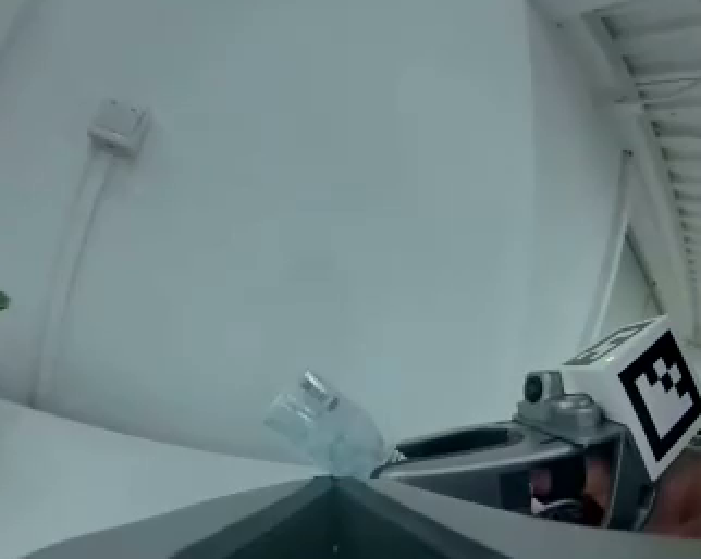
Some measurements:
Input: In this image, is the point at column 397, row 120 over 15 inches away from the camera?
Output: yep
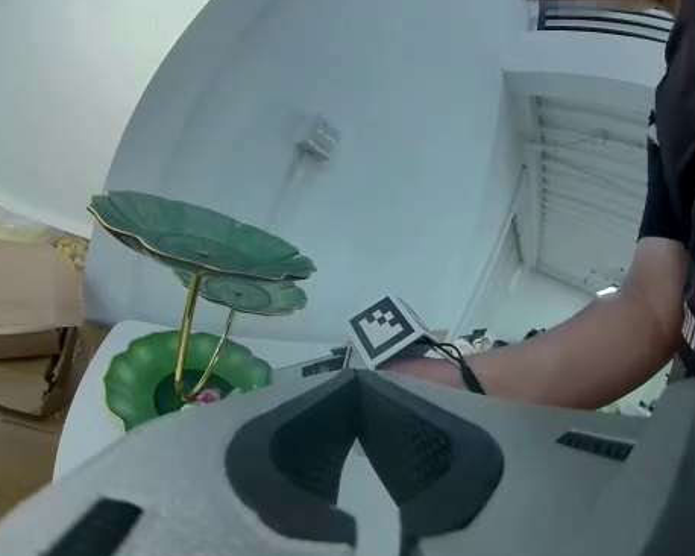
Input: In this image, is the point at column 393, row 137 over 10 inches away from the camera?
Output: yep
